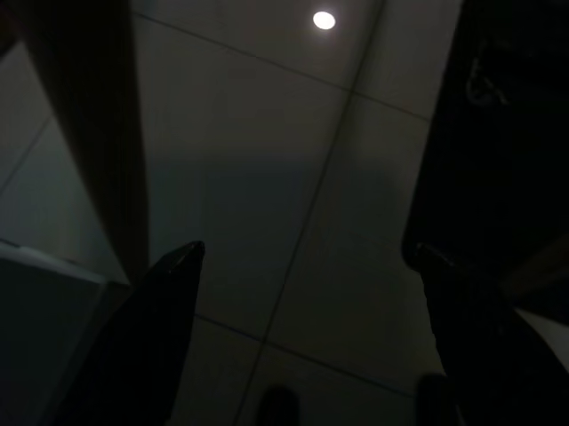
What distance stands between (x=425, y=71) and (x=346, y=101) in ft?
0.742

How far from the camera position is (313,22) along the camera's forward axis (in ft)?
2.966

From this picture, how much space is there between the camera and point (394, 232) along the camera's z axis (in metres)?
0.750

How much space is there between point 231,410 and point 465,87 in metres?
0.884

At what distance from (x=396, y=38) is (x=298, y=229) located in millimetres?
576

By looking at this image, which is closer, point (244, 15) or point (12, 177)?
point (12, 177)

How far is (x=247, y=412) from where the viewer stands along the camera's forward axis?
616mm

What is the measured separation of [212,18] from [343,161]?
49.2 cm

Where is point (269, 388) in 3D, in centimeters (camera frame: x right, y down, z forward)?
(-2.7, 31.2, 63.1)

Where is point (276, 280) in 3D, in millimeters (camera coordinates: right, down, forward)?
(-15, 129, 693)

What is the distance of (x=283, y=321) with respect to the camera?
668 millimetres

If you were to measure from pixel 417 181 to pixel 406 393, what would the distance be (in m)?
0.436

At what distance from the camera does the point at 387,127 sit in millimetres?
833

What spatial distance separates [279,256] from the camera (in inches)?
27.91

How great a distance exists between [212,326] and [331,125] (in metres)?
0.507

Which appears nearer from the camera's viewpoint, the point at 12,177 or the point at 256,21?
the point at 12,177

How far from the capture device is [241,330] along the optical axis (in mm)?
657

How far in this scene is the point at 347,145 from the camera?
81.3cm

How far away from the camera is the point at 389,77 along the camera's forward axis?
87.4cm

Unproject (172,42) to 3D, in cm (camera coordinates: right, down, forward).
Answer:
(-27.0, -41.4, 85.1)

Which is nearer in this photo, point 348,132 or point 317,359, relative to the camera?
point 317,359
